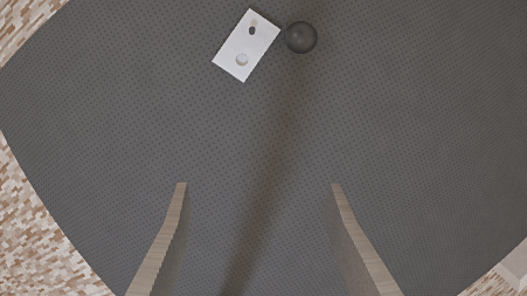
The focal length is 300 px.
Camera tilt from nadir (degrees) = 15
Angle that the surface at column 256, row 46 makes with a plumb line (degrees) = 90
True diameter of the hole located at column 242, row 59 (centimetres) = 2
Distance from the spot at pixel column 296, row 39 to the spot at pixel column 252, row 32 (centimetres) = 7
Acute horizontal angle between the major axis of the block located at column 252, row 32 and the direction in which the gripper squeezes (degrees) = 56
